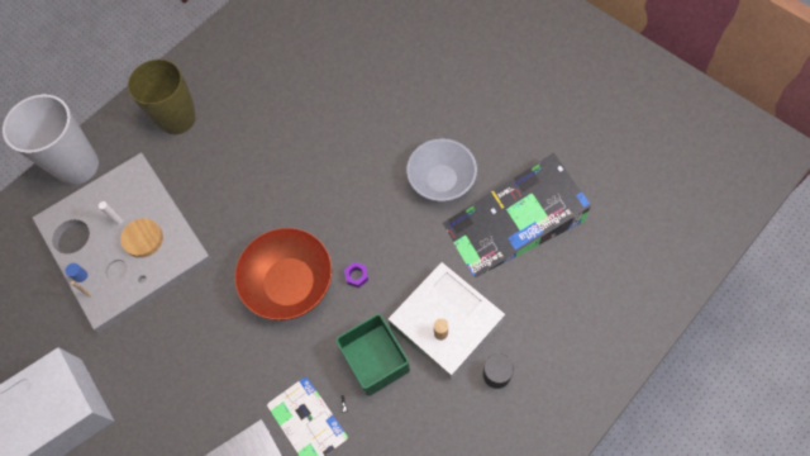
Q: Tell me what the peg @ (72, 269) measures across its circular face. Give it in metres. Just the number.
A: 0.017
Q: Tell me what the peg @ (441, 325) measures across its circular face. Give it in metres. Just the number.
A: 0.016
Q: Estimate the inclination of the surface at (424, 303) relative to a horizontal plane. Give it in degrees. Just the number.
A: 0
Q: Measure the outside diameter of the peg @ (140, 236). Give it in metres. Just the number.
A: 0.049
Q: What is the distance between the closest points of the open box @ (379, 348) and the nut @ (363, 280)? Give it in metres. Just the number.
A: 0.052
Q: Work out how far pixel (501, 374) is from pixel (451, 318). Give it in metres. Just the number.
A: 0.084
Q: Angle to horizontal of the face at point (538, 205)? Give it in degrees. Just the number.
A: 16
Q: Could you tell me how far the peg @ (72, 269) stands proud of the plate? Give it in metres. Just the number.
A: 0.022
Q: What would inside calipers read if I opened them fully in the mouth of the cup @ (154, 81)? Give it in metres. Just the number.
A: 0.065
